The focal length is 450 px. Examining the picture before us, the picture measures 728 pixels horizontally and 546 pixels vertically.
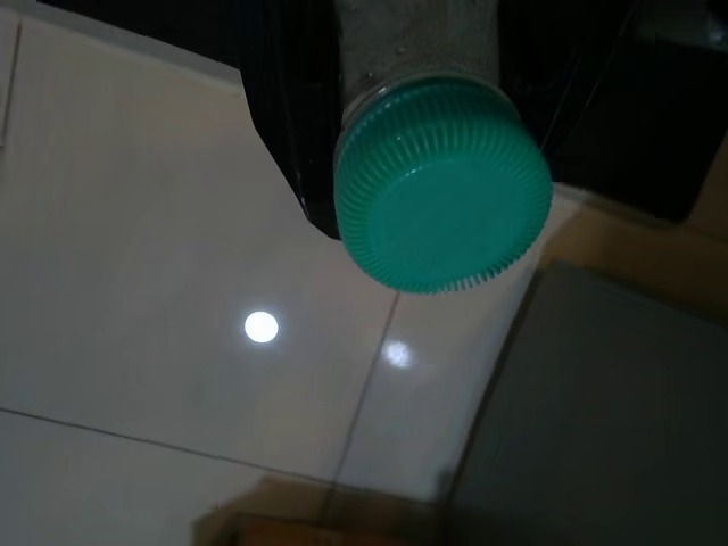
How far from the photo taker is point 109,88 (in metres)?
0.575

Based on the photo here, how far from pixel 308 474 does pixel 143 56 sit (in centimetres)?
66.4

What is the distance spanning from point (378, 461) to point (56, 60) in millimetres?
737

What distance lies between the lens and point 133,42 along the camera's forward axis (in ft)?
1.858

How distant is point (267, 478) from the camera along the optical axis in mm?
745

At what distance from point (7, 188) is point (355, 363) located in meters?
0.532

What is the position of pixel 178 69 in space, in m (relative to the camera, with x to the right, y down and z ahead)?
(-0.241, -0.273, 0.577)

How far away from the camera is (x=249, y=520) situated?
74.7cm

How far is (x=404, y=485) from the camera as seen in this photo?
77.6 cm

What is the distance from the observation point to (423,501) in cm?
78.9

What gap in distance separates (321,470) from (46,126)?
641 mm

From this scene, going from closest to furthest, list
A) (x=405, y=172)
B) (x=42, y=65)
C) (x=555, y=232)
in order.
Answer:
(x=405, y=172) → (x=42, y=65) → (x=555, y=232)

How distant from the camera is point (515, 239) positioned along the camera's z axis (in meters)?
0.072

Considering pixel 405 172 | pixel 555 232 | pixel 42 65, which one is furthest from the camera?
pixel 555 232

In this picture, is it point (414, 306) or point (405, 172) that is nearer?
point (405, 172)

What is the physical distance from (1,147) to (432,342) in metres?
0.646

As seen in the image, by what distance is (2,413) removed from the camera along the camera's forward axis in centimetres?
66.1

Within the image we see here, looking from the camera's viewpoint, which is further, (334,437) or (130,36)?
(334,437)

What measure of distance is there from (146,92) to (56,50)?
0.115m

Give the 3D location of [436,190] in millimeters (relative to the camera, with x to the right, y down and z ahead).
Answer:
(10, -13, 64)

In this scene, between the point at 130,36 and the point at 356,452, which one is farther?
the point at 356,452

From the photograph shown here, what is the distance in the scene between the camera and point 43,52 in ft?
1.839

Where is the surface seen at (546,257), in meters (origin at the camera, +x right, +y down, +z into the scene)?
(0.277, -0.037, 0.689)
